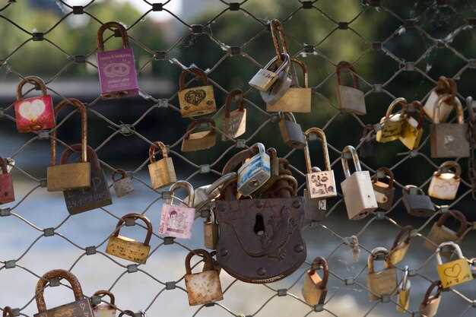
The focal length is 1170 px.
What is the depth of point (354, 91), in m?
1.206
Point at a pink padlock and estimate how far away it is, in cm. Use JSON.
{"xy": [116, 65], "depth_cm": 110.2}
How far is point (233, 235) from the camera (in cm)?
113.1
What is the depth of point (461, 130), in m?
1.233
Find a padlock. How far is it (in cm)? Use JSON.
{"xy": [71, 169], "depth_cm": 109.9}
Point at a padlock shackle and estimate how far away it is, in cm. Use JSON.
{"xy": [83, 129], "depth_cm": 112.3}
